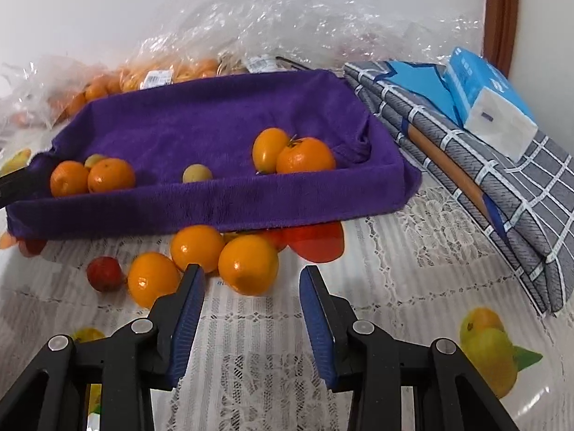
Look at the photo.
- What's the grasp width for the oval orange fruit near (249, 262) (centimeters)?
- about 3.3 centimeters
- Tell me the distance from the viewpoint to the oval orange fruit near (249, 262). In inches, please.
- about 5.9 inches
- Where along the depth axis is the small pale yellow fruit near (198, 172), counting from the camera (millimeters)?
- about 212 millimeters
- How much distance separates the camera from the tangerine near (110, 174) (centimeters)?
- about 20.9 centimeters
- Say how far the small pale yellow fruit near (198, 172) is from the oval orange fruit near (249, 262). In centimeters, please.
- about 9.1 centimeters
